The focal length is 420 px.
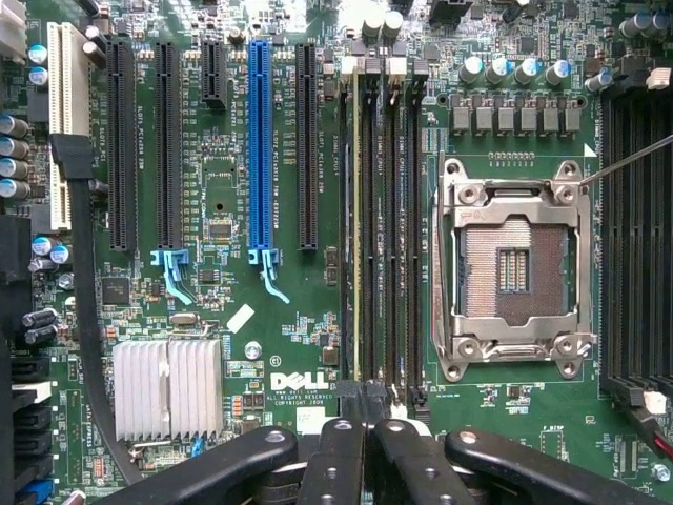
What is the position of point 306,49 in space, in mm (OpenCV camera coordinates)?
(-13, -91, 180)

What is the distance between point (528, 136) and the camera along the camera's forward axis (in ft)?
0.635

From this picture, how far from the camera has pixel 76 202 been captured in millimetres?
169

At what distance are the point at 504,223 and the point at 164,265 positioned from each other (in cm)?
15.6

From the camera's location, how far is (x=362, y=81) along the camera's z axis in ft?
0.596

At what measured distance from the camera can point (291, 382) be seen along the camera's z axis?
190mm

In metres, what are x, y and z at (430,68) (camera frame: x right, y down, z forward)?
(0.044, -0.087, 0.191)

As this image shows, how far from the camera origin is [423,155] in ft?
0.628

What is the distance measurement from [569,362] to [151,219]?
0.206 metres

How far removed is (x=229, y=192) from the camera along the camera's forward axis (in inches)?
7.40

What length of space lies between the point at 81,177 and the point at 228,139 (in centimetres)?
6.2

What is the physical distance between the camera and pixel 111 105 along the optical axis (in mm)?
179

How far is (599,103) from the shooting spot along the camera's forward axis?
0.195 metres

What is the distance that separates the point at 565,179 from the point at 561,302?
58mm

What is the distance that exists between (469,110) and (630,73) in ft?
0.254

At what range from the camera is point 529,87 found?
0.193 meters

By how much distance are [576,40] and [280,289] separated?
183mm

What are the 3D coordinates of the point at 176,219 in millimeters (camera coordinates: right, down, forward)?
(-71, -17, 183)
